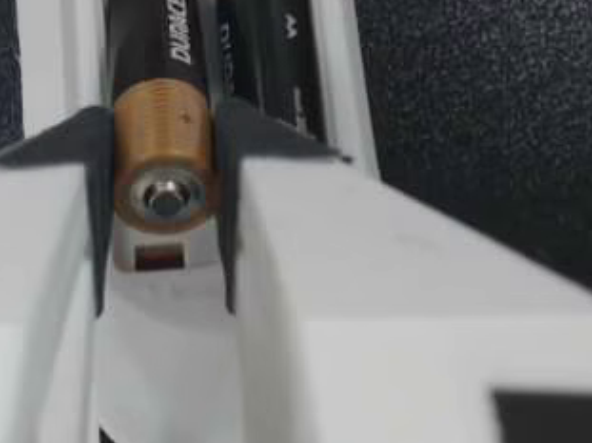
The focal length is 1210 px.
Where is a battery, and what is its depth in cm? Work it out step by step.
Position in the image: (265, 29)
Edges: (217, 19), (310, 7)
Size in pixels = sqrt((310 - 217)**2 + (19 - 7)**2) = 94 px
Physical size ~ 1.3 cm
Depth = focal length * physical size / size in pixels = 1210 * 1.3 / 94 = 16.7 cm
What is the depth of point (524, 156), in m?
0.191
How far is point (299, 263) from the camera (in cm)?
7.7
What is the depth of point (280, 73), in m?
0.172
